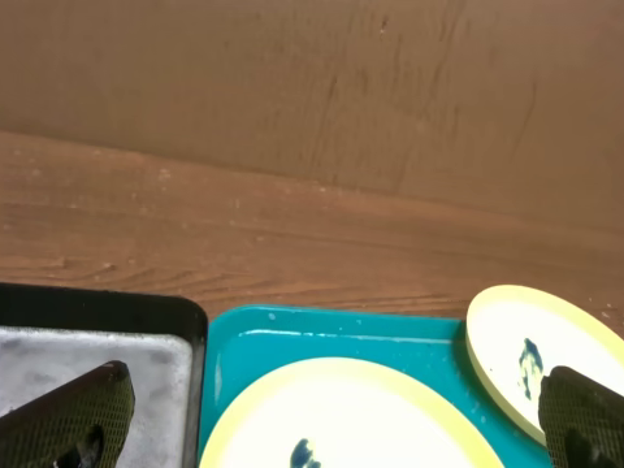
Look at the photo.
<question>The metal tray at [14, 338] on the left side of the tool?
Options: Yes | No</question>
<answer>Yes</answer>
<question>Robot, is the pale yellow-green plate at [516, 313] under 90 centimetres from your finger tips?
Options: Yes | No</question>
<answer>Yes</answer>
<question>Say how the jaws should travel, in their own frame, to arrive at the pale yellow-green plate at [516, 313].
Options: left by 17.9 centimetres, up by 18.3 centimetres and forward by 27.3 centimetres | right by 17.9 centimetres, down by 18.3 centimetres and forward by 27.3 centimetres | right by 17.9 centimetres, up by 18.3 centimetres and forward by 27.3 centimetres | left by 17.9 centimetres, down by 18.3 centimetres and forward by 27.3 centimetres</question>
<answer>right by 17.9 centimetres, down by 18.3 centimetres and forward by 27.3 centimetres</answer>
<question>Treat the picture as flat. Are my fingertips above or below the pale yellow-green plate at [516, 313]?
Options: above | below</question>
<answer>below</answer>
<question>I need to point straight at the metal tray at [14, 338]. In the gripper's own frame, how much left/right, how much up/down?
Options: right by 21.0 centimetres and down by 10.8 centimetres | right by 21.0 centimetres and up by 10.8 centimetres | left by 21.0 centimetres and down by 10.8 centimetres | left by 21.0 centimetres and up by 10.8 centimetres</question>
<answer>left by 21.0 centimetres and down by 10.8 centimetres</answer>
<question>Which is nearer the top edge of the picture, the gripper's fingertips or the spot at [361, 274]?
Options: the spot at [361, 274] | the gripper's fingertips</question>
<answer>the spot at [361, 274]</answer>
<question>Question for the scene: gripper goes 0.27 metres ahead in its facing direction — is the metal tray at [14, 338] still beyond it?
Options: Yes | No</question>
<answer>No</answer>
